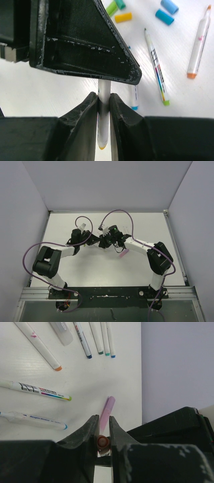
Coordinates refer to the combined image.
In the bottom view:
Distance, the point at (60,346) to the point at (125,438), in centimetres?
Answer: about 20.6 centimeters
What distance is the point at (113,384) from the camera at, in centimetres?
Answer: about 40.9 centimeters
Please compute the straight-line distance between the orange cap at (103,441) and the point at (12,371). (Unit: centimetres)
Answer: about 14.4 centimeters
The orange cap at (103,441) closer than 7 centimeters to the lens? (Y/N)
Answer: N
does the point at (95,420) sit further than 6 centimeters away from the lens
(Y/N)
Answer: Y
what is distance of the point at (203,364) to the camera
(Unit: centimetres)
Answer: about 60.0 centimeters
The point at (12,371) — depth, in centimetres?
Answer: about 16.0 centimeters
